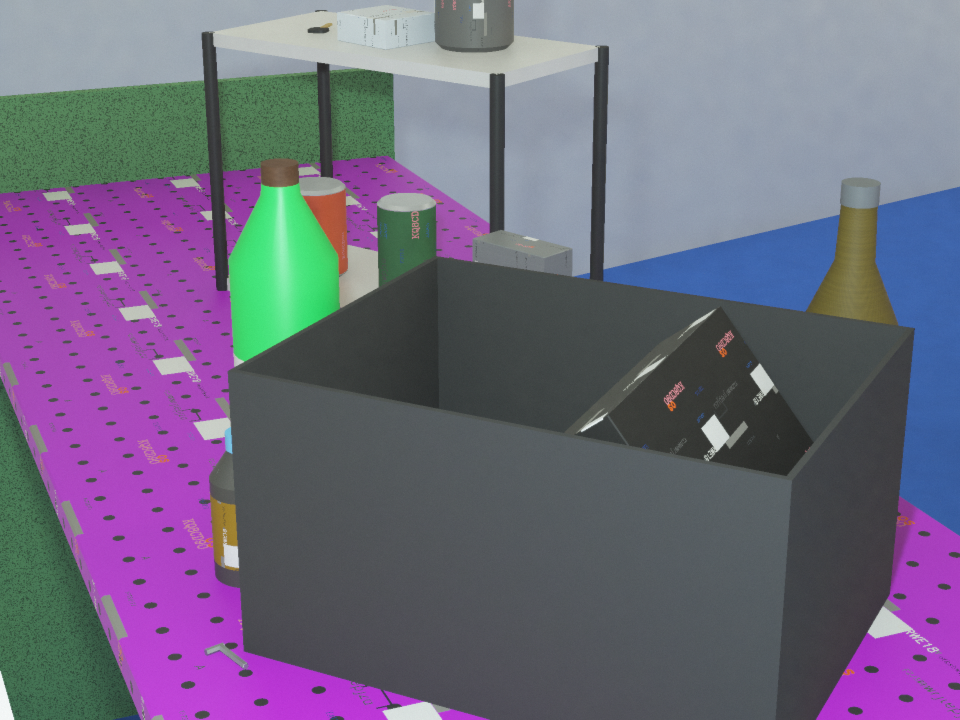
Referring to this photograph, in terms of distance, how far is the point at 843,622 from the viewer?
46.97 inches

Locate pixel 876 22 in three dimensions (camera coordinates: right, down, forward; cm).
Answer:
(127.6, -108.6, 549.2)

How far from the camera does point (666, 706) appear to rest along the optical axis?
1094 millimetres

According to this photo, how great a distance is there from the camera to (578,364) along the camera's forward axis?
1.387 metres

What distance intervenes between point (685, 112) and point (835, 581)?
4.075m

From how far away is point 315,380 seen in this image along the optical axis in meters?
1.270

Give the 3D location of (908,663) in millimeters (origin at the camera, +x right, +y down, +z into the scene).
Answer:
(309, 219, 1232)

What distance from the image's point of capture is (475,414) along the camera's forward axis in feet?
4.752

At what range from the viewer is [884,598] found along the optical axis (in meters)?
1.313

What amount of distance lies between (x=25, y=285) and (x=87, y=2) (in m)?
2.017

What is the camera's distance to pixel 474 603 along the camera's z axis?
1.138 m

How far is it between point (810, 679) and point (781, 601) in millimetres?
123

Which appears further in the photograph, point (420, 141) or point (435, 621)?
point (420, 141)

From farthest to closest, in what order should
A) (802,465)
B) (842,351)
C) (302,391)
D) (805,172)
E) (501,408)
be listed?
(805,172)
(501,408)
(842,351)
(302,391)
(802,465)

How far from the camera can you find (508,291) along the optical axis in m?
1.395

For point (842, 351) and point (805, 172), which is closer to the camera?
point (842, 351)

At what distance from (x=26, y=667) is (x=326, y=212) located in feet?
3.674
